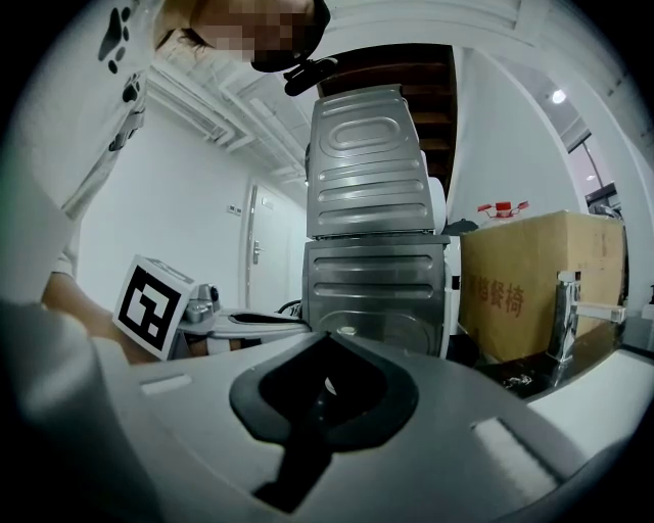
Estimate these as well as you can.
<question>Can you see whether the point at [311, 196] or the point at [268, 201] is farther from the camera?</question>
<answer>It would be the point at [268, 201].</answer>
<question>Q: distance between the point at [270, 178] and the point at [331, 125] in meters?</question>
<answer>Straight line: 2.06 meters.</answer>
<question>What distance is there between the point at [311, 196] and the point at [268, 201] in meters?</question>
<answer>Estimated: 1.98 meters.</answer>
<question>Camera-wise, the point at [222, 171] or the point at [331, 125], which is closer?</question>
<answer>The point at [331, 125] is nearer.</answer>
